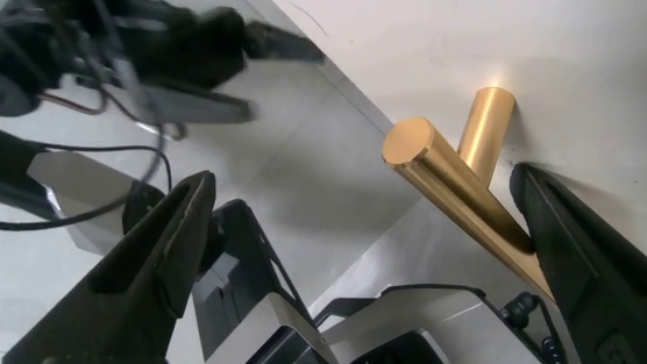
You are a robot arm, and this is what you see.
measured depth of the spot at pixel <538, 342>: 62 cm
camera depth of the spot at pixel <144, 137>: 64 cm
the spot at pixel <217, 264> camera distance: 67 cm
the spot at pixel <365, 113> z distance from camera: 72 cm
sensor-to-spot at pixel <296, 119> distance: 68 cm
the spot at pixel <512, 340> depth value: 65 cm
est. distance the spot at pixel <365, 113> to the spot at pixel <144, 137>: 39 cm
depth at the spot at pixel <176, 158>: 67 cm
